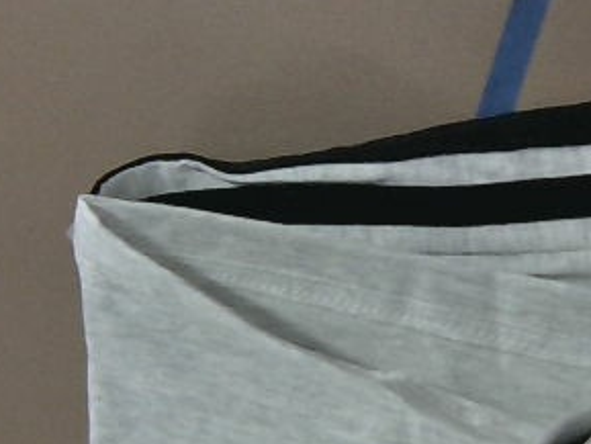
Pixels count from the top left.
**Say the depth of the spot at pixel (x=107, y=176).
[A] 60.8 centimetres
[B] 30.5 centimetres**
[B]

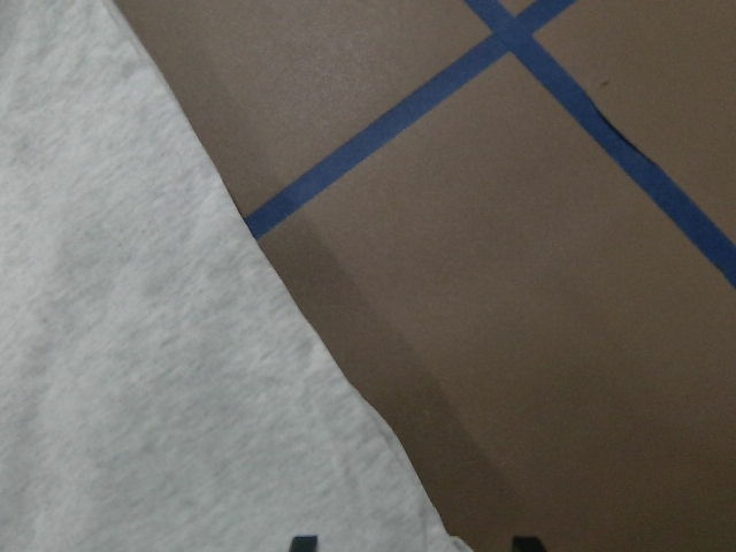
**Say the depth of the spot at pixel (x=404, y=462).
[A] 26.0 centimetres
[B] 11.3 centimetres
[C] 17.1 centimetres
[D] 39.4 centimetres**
[C]

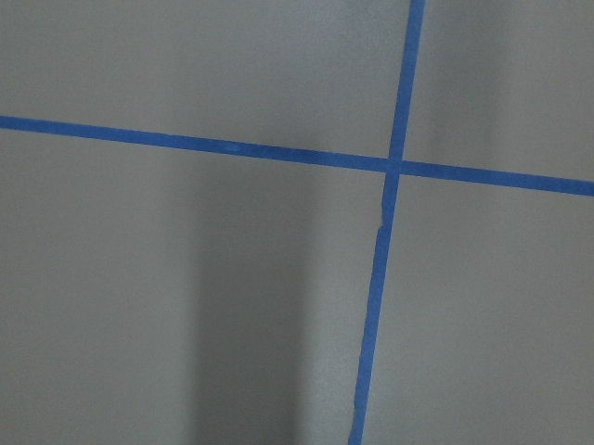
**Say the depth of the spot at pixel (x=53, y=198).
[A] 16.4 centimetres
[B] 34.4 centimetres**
[B]

